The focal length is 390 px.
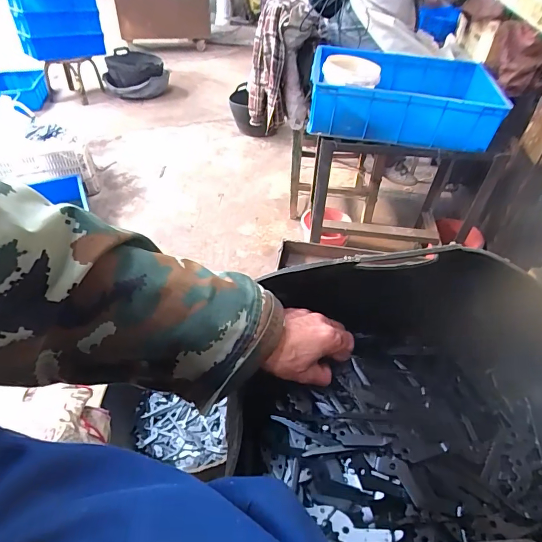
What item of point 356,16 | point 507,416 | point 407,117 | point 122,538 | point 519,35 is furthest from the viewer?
point 356,16

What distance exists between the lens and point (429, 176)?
2331 mm

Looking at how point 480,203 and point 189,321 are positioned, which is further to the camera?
point 480,203

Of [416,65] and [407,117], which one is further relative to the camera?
[416,65]

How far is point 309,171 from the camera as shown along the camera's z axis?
2275 mm

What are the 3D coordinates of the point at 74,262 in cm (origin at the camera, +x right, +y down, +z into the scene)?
(-14.3, -0.6, 28.1)

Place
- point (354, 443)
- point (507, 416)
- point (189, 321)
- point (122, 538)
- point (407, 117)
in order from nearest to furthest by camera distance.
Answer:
point (122, 538), point (189, 321), point (354, 443), point (507, 416), point (407, 117)

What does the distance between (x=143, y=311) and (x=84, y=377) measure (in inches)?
3.89

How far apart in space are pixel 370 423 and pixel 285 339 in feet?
0.443

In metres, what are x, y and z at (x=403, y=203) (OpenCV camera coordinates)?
(0.777, -0.393, 2.258)

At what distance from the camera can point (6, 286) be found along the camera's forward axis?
25.7 cm

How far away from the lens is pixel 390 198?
2262 mm

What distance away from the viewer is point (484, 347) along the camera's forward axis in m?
0.507

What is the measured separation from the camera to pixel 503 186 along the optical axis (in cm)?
151.4

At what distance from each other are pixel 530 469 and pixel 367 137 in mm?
924

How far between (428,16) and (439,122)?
963 mm

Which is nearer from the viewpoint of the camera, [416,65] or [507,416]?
[507,416]

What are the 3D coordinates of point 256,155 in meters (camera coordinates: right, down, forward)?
(-0.095, -0.751, 2.519)

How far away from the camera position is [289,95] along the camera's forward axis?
153.0 cm

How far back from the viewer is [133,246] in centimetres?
33.4

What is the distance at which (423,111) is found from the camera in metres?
1.037

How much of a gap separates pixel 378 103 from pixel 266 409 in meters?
0.891

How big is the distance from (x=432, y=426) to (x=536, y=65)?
1.287 meters
